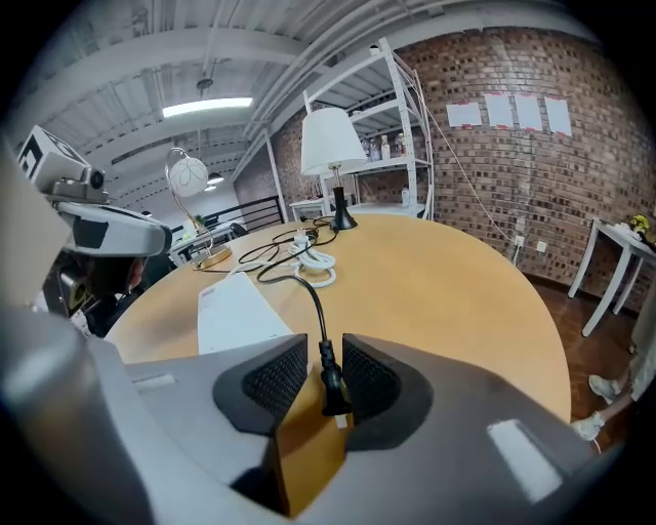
What's the camera's distance to point 247,139? Give it in centimeters.
306 centimeters.
Is point 365,310 less than 10 centimeters from the camera?
Nope.
Distance from point 341,194 to point 365,310? Give it in centimeters.
41 centimeters.
i need the depth for point 318,191
Give it in centimeters.
257 centimeters.
